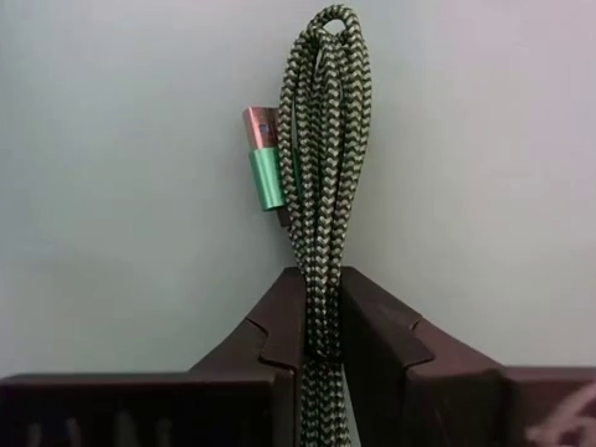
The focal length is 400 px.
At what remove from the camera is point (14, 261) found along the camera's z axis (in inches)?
4.71

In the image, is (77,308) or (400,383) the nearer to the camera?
(400,383)

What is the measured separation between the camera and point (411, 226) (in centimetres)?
12.7

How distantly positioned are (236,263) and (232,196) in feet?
0.067

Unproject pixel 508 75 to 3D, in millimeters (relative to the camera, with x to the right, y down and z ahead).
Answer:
(70, -49, 134)

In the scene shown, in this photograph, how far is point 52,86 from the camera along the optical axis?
12.6 cm

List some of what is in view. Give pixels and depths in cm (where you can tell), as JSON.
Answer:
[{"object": "green-sleeved plug", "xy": [266, 164], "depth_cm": 10.8}, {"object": "dark green USB-C cable", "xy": [318, 148]}]

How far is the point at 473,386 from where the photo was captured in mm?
46

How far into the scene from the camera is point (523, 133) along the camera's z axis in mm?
132

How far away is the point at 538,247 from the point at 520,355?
0.111 ft

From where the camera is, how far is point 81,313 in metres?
0.119

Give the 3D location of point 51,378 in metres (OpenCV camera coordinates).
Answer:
(-0.022, 0.014, 0.035)

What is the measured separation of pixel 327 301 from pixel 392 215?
4.2 centimetres

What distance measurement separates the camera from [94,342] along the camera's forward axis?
0.118 m

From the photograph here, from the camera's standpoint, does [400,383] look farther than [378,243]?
No

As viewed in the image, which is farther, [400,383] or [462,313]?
[462,313]

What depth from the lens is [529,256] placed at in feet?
0.420

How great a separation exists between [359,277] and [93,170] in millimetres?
87
